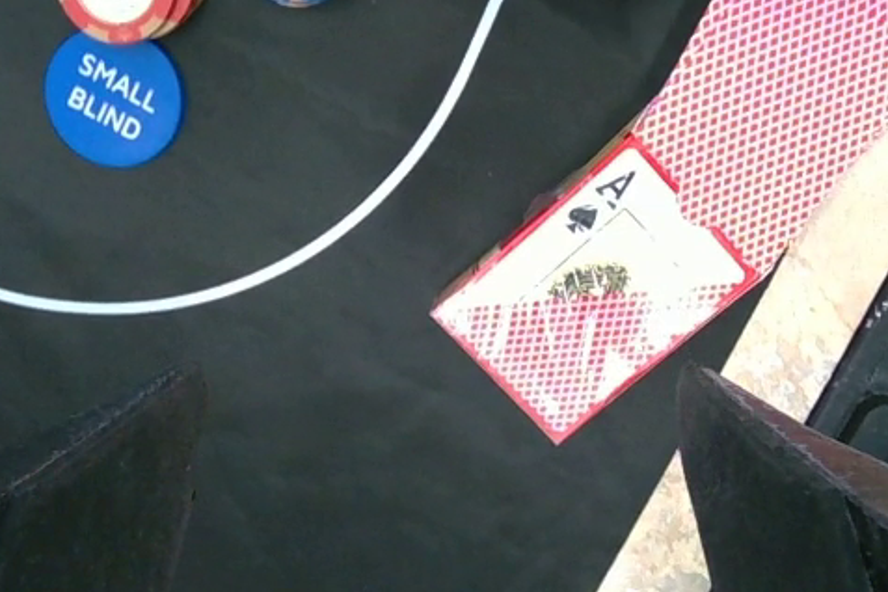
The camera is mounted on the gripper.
Input: Give the pixel coordinates of the blue small blind button. (Use "absent" if it's out of view.)
Output: 112,97
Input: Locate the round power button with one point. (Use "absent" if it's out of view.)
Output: absent
